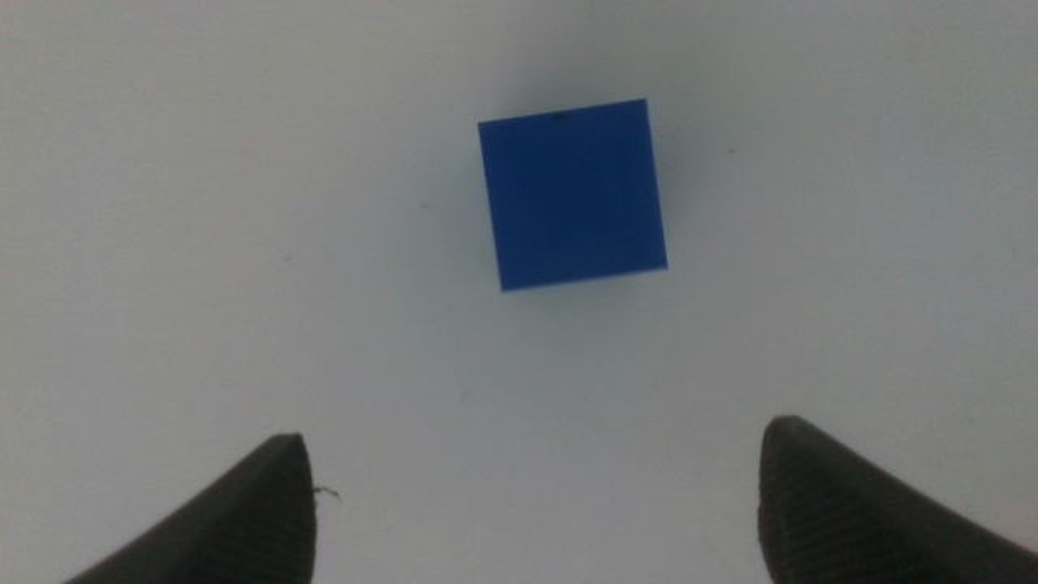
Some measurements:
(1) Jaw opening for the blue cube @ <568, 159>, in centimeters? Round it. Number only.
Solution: 5
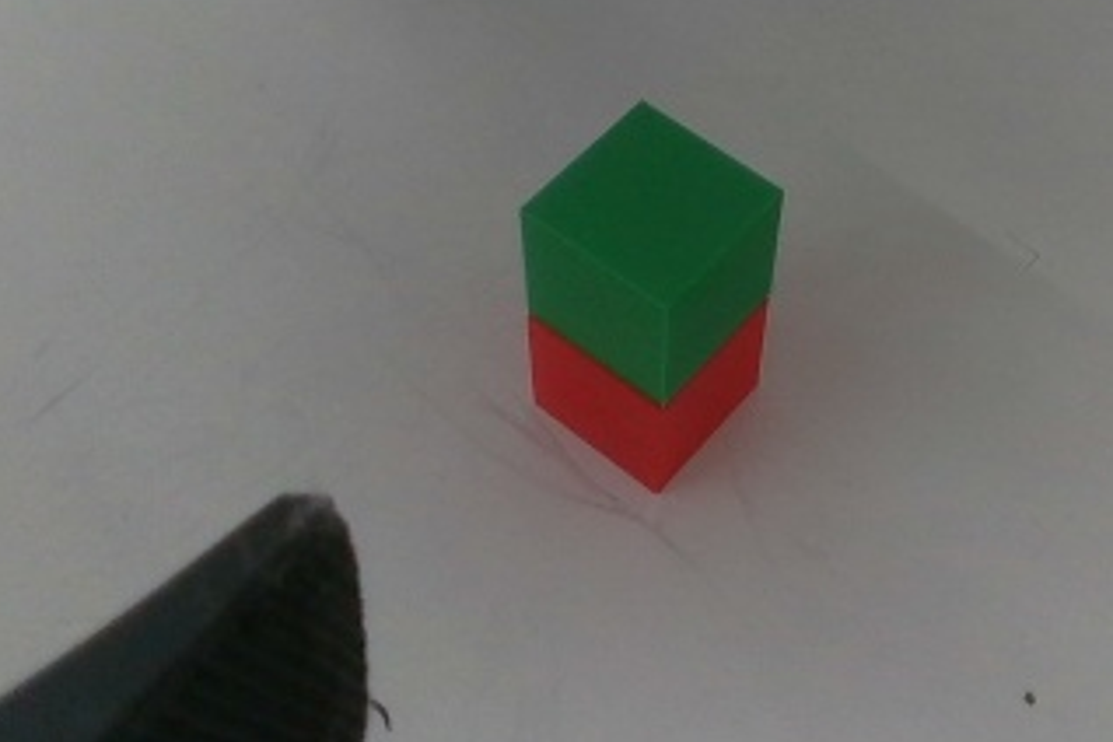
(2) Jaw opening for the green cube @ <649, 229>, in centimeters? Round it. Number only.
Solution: 7
